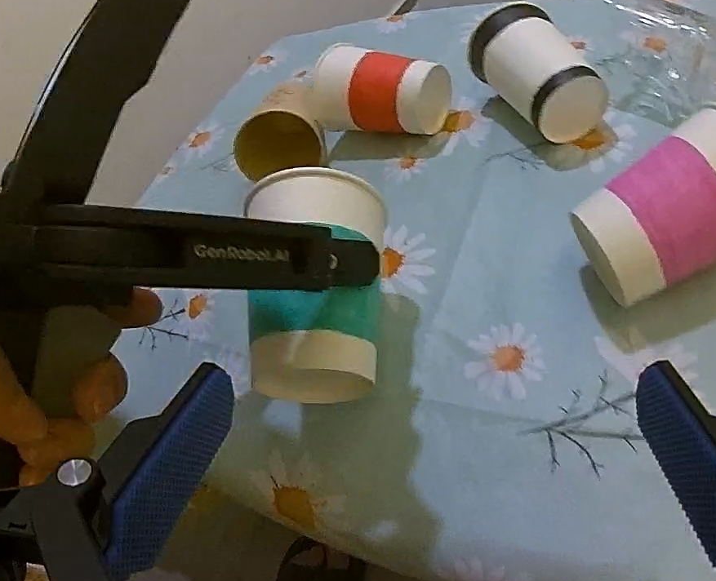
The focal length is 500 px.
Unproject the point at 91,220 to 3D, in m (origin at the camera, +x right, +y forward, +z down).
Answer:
(-0.070, 0.117, -0.016)

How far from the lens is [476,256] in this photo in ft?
0.92

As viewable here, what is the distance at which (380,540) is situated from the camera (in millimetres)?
211

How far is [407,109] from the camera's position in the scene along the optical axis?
333 millimetres

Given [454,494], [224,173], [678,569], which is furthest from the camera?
[224,173]

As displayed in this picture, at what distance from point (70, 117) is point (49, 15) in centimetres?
73.0

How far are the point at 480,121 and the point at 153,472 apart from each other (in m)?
0.34

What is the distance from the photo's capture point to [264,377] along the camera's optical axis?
19.9 cm

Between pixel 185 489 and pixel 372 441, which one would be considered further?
pixel 372 441

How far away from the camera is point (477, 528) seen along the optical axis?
195 millimetres

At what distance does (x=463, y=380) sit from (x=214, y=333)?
178 mm

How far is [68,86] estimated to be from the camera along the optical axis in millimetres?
119

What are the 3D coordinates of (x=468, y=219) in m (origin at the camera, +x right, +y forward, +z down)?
(0.067, 0.299, -0.043)

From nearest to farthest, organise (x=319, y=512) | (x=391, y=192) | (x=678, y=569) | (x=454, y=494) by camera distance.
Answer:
1. (x=678, y=569)
2. (x=454, y=494)
3. (x=319, y=512)
4. (x=391, y=192)

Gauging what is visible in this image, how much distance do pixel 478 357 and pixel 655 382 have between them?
14.8 cm

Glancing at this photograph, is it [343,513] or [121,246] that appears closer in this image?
[121,246]

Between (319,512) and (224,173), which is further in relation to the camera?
(224,173)

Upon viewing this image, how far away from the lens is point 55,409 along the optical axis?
0.474 feet

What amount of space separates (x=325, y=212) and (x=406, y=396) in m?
0.10

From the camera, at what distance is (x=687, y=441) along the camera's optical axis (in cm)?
7.9

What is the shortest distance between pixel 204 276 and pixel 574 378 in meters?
0.17

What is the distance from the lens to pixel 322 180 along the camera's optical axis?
218mm

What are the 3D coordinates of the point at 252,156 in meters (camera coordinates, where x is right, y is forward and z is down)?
(-0.086, 0.384, -0.104)
